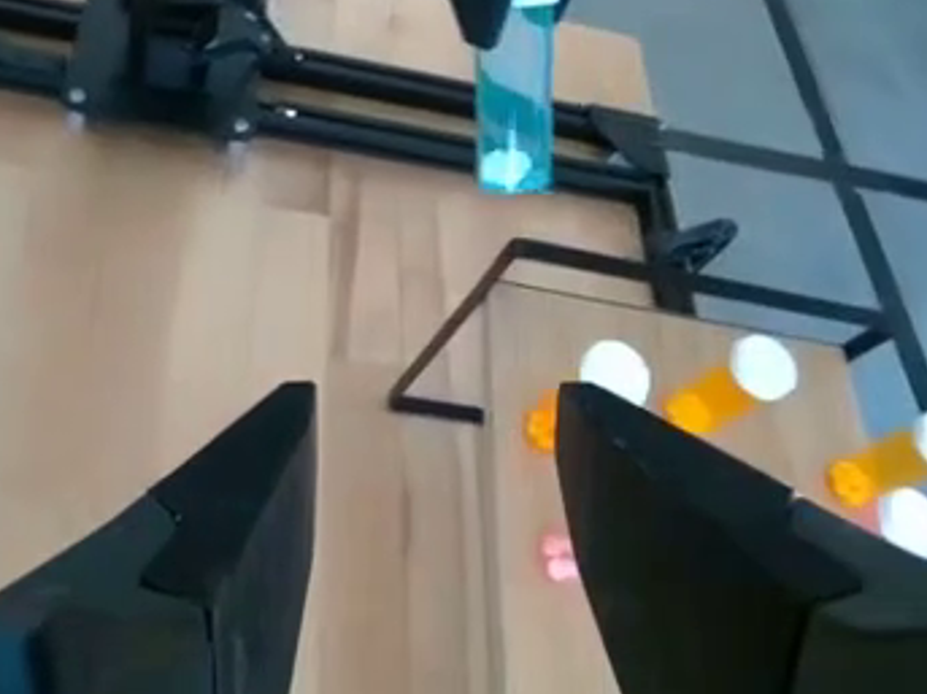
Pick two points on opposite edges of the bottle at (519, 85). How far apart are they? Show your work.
Physical size ≈ 2.2 cm
Edges: (475, 84), (548, 87)
Size in the image = √((548 - 475)² + (87 - 84)²) = 73 px
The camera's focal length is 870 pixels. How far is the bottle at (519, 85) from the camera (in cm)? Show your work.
Depth = focal length · physical size / size in the image = 870 · 2.2 / 73 = 26.2 cm
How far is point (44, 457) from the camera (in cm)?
46.5
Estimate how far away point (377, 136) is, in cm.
63.1
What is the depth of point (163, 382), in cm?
50.5
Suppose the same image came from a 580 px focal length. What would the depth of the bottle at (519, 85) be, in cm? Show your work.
Depth = focal length · physical size / size in the image = 580 · 2.2 / 73 = 17.5 cm
